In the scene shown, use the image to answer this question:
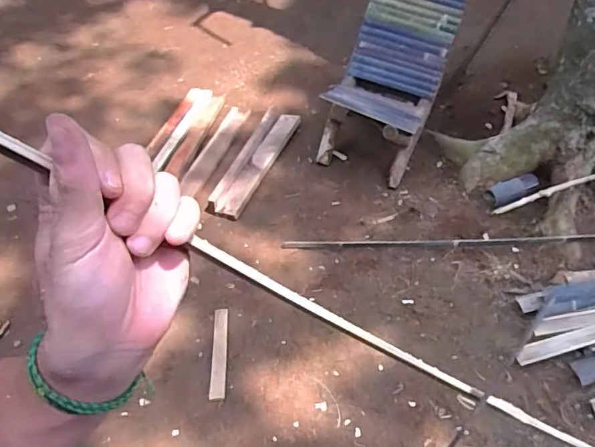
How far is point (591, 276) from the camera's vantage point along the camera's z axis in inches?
69.95

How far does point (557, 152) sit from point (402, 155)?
638 millimetres

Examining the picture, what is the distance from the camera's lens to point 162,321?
273 millimetres

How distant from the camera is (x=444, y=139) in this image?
2457 mm

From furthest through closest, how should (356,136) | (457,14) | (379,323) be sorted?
(356,136)
(457,14)
(379,323)

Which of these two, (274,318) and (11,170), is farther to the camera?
(11,170)

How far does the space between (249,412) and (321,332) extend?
1.149 feet

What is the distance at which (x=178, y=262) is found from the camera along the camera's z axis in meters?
0.287

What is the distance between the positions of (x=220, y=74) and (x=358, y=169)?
103.9 centimetres

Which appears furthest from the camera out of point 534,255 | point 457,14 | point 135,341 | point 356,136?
point 356,136

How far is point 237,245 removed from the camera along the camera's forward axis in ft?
6.430

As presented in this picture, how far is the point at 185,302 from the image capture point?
177.7 cm

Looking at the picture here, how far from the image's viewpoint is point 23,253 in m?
1.962

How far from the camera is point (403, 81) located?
7.263 ft

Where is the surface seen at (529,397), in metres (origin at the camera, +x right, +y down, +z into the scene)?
(0.721, 0.541, 1.550)

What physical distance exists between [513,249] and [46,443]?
6.222 feet

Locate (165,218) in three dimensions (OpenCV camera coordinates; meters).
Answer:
(-0.068, -0.003, 0.256)

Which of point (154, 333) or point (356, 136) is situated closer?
point (154, 333)

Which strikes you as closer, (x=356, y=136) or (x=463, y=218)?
(x=463, y=218)

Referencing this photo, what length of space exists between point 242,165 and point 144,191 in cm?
202.5

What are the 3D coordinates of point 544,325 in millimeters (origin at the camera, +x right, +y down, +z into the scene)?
(826, 341, 1670)

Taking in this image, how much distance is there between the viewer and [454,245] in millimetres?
1945

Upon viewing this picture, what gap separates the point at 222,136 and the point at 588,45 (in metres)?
1.555
